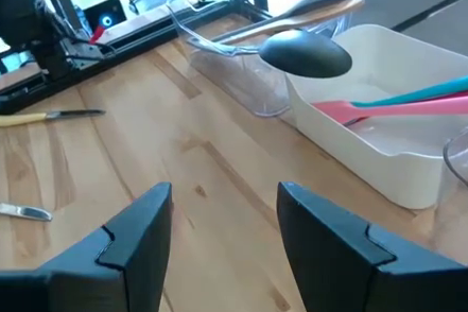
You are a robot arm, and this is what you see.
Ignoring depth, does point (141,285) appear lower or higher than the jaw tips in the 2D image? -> Lower
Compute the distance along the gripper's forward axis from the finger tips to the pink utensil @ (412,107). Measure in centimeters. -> Around 22.8 cm
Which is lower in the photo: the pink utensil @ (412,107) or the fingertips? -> The fingertips
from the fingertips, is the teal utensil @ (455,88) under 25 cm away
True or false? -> False
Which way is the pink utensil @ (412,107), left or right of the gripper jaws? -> Right
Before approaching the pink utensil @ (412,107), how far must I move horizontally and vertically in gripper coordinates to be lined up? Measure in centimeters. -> Right: 19.6 cm and down: 3.1 cm
